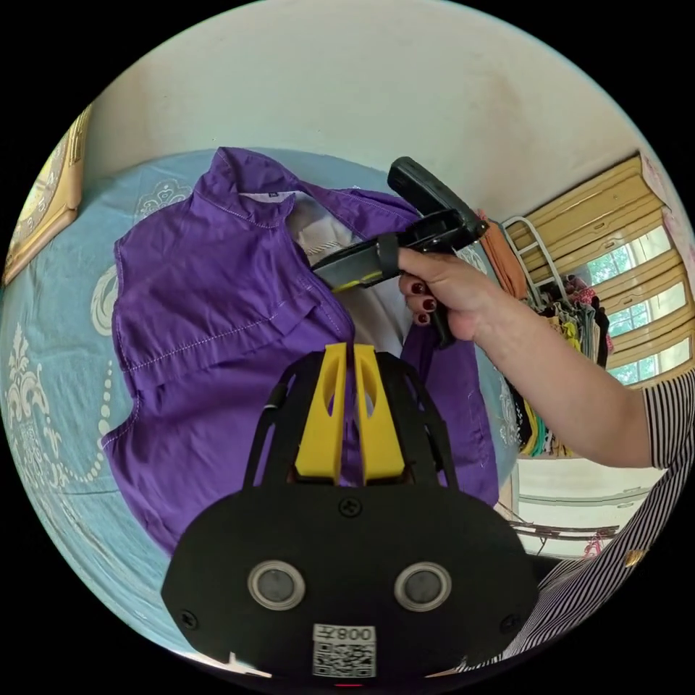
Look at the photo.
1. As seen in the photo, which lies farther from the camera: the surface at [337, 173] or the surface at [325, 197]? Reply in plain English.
The surface at [337, 173] lies farther out.
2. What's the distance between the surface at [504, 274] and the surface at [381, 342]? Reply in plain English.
Straight line: 29.0 inches.
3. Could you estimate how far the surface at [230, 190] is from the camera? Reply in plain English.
About 8.4 inches.
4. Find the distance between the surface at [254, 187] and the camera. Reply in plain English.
Approximately 9.3 inches.
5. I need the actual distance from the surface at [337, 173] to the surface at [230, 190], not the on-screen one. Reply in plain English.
I get 10.0 inches.
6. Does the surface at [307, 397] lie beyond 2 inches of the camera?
Yes.
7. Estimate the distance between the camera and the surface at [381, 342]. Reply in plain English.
Maybe 11.1 inches.
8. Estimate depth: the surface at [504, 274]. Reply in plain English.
It's about 24.9 inches away.
